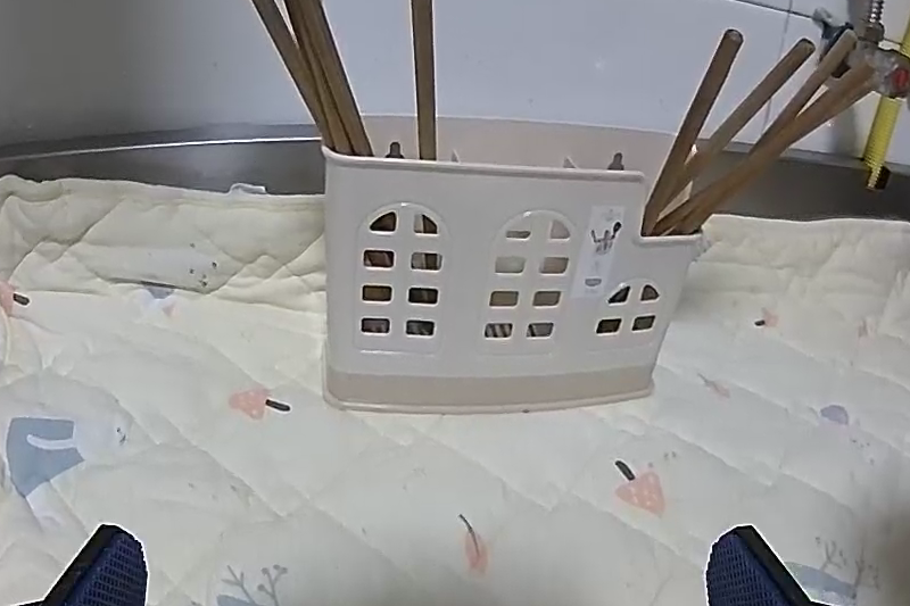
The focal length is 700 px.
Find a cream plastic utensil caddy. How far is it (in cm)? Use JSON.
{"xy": [491, 275], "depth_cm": 33.2}
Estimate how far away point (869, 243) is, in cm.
50.8
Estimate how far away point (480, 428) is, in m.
0.370
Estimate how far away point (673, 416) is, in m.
0.388
